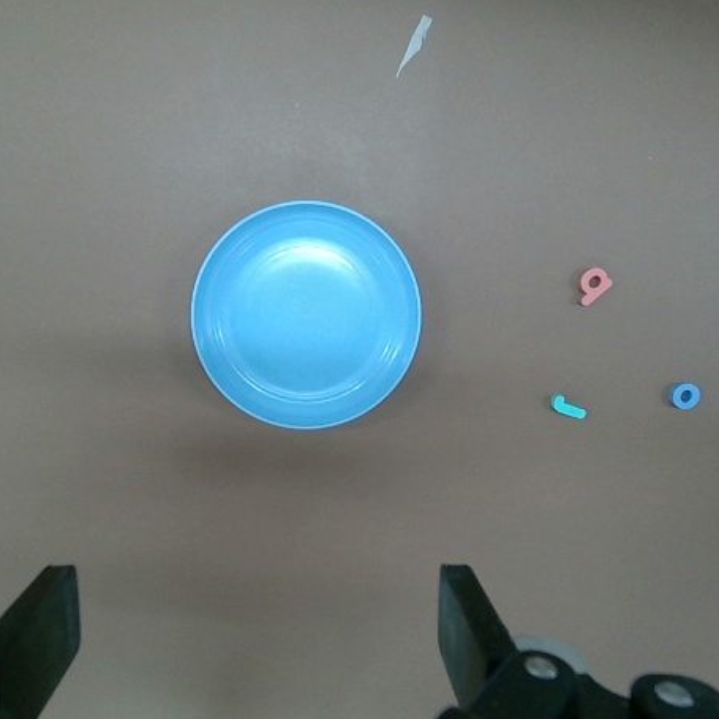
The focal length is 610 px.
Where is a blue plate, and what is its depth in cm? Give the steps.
Position in the image: (305, 296)
Opposite edges: (225, 234), (386, 395)
Apparent size = √((386 - 225)² + (395 - 234)²) = 228 px
Actual size ≈ 19.6 cm
Depth = focal length · actual size / apparent size = 610 · 19.6 / 228 = 52.4 cm
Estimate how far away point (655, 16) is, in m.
0.509
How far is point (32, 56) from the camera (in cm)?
51.1
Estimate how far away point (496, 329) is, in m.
0.552
